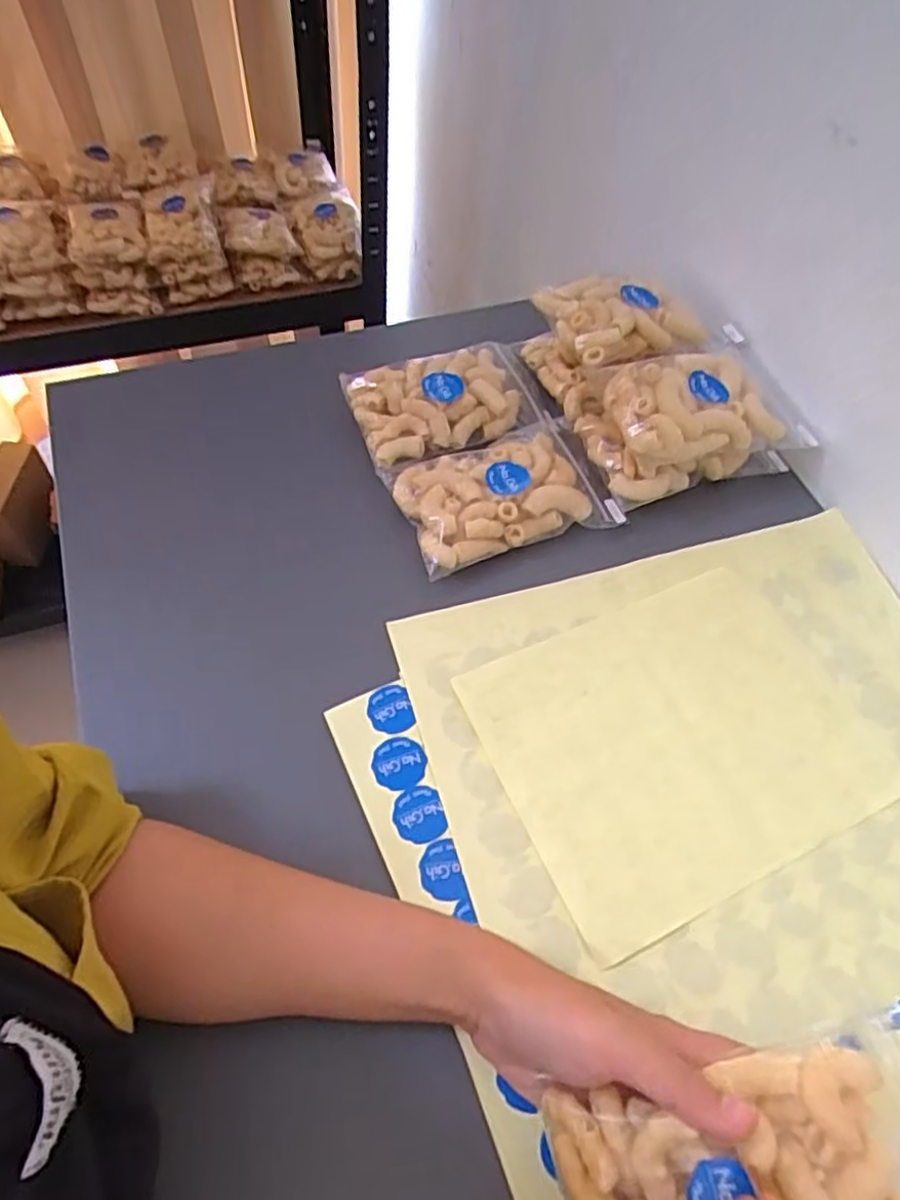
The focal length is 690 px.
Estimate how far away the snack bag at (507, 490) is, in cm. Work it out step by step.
Edge pixels: (424, 565), (617, 503)
True size ≈ 13.4 cm
Size in pixels = √((617 − 424)² + (565 − 503)²) = 203 px
Depth = focal length × true size ÷ size in pixels = 690 × 13.4 ÷ 203 = 45.5 cm
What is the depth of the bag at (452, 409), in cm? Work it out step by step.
Edge pixels: (357, 426), (522, 377)
True size ≈ 12.2 cm
Size in pixels = √((522 − 357)² + (426 − 377)²) = 172 px
Depth = focal length × true size ÷ size in pixels = 690 × 12.2 ÷ 172 = 48.9 cm
